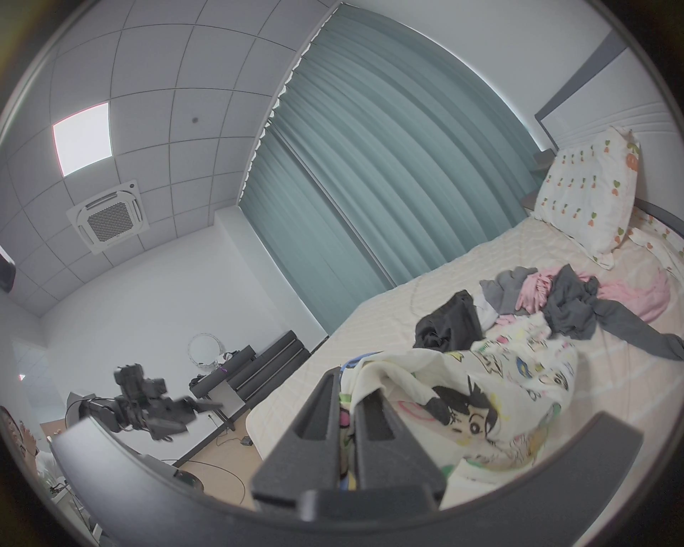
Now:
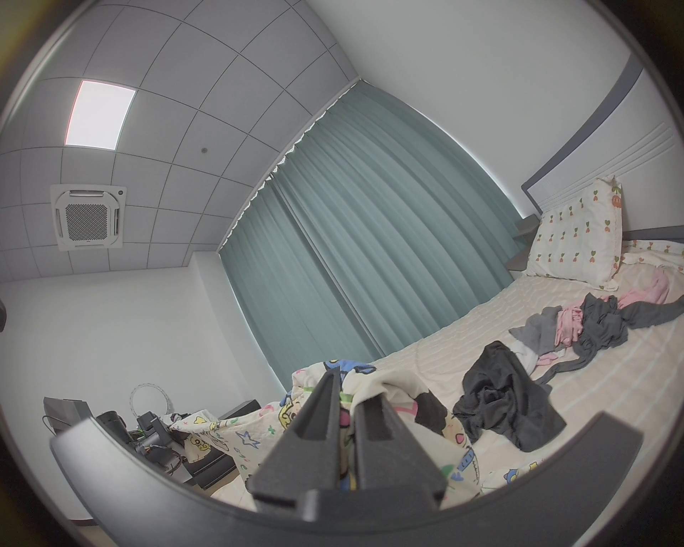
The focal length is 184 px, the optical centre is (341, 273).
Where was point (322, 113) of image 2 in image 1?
[307, 46]
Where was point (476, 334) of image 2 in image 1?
[467, 275]
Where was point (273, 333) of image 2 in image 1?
[299, 270]
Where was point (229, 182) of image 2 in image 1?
[229, 140]
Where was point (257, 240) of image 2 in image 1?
[270, 187]
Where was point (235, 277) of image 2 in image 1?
[258, 225]
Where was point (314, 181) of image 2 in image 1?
[312, 120]
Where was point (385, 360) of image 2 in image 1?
[391, 293]
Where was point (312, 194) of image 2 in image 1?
[312, 133]
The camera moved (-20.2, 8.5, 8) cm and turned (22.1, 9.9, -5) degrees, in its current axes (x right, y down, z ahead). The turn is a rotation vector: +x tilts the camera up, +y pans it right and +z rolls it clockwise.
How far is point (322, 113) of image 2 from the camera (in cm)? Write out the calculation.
In image 1: (307, 46)
Lens distortion: too large to triangulate
Estimated depth ≈ 178.5 cm
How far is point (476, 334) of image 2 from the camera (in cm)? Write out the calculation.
In image 1: (467, 275)
Lens distortion: too large to triangulate
Estimated depth ≈ 76.1 cm
